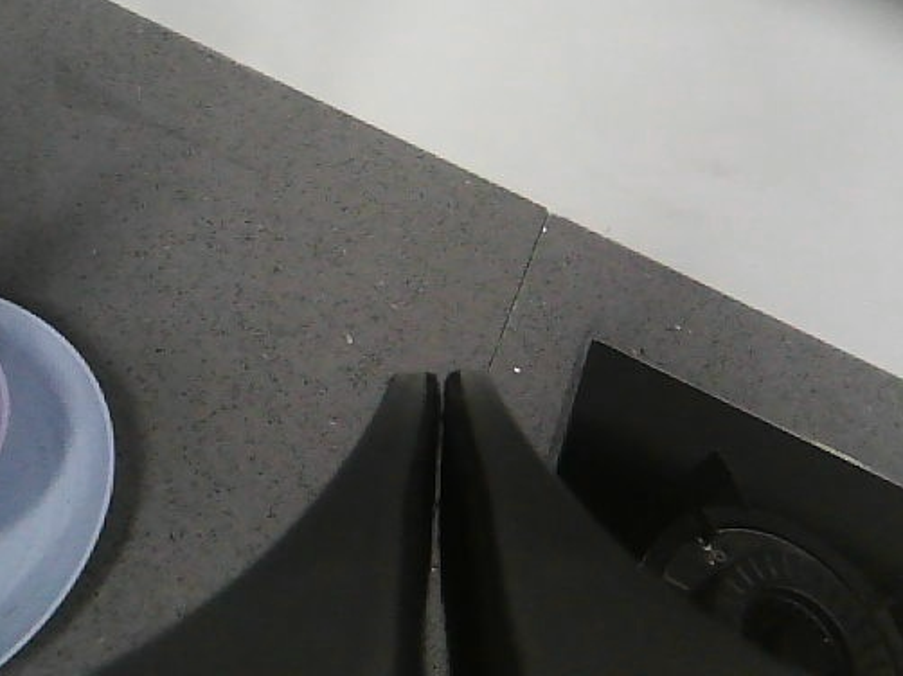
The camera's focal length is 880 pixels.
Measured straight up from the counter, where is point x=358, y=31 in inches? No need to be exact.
3 inches
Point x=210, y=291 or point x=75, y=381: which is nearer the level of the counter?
point x=210, y=291
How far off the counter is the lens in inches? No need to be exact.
19 inches
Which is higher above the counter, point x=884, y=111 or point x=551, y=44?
point x=884, y=111
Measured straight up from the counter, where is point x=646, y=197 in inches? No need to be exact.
2 inches
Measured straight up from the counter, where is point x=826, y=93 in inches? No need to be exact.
7 inches
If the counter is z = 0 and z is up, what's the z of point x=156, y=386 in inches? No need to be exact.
0 inches
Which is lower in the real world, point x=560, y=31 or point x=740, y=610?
point x=740, y=610
